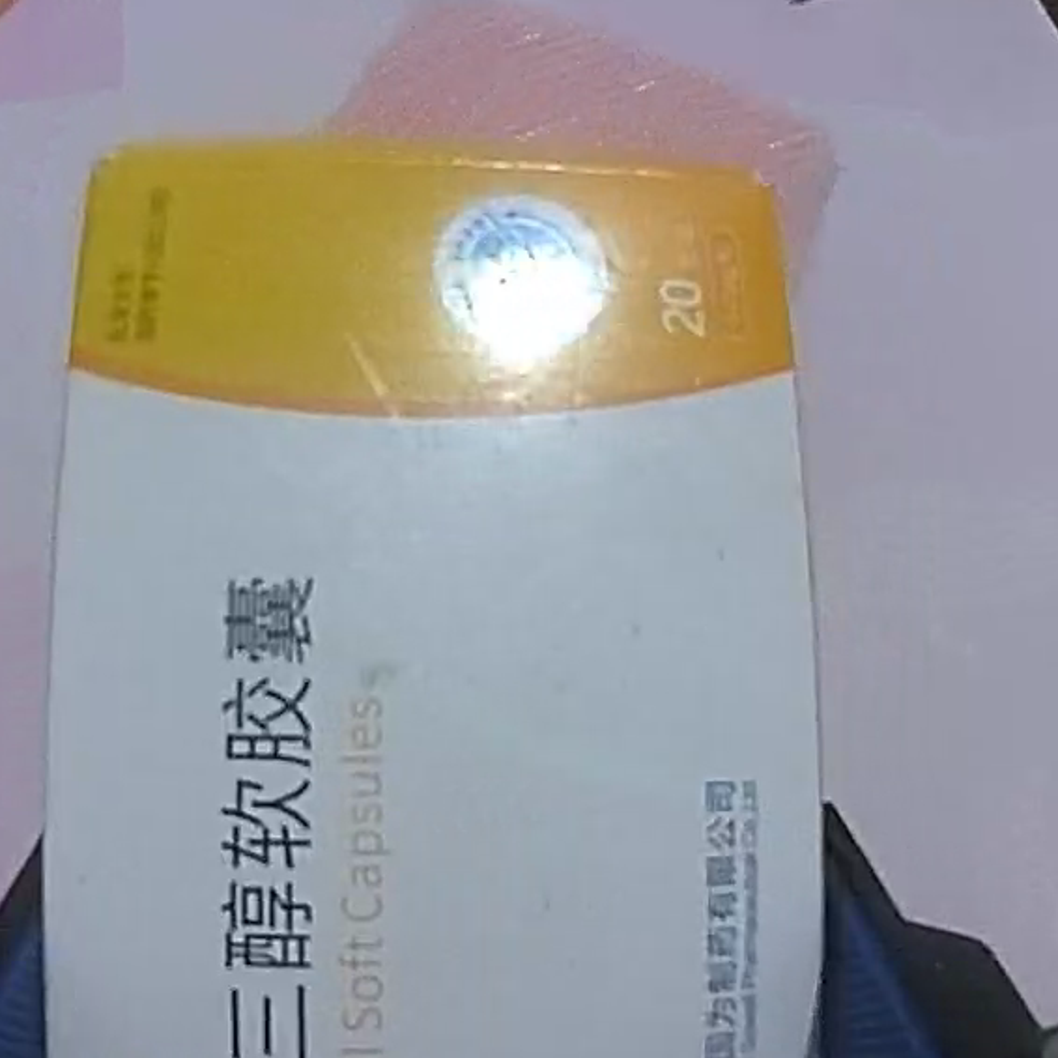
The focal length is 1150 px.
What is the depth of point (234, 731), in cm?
9.7
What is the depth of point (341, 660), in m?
0.099
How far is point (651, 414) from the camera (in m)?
0.103
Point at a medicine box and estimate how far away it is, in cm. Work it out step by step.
Pixel: (432, 784)
Endpoints: (47, 748), (817, 734)
Span in the image = sqrt((817 - 47)^2 + (748 - 734)^2) = 770 px
Actual span ≈ 6.9 cm
Depth = focal length * actual span / span in the image = 1150 * 6.9 / 770 = 10.3 cm
